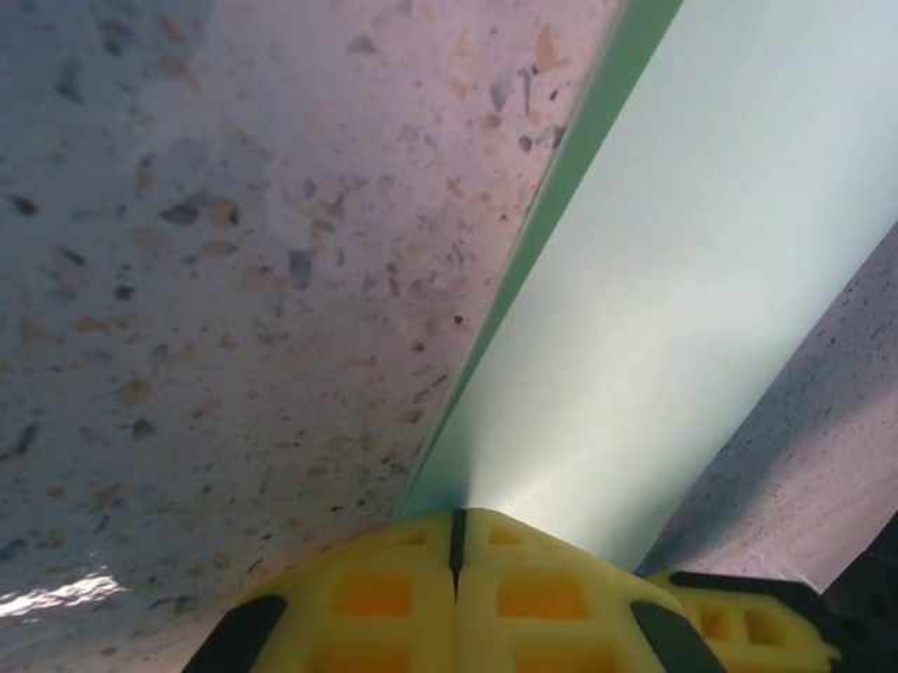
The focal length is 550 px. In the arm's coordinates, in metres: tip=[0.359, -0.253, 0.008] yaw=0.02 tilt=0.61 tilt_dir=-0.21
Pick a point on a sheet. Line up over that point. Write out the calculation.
Sheet: pixel (674, 310)
Going straight down, the gripper lands at: (450, 528)
Offset right in the image ~ 0.048 m
Offset up in the image ~ 0.029 m
Image right, in the arm's axes = (cos(yaw), sin(yaw)) = (cos(0.02), sin(0.02)) = (1.000, 0.020)
Image up, in the arm's axes = (-sin(yaw), cos(yaw)) = (-0.020, 1.000)
Move = offset right * image right + offset up * image up = 0.048 * (1.000, 0.020) + 0.029 * (-0.020, 1.000) = (0.047, 0.030) m
Target = tip + move = (0.359, -0.253) + (0.047, 0.030) = (0.406, -0.223) m
Length of the move = sqrt(0.047**2 + 0.030**2) = 0.056 m
Lined up before moving (within 0.02 m)? 0.056 >= 0.02, so no
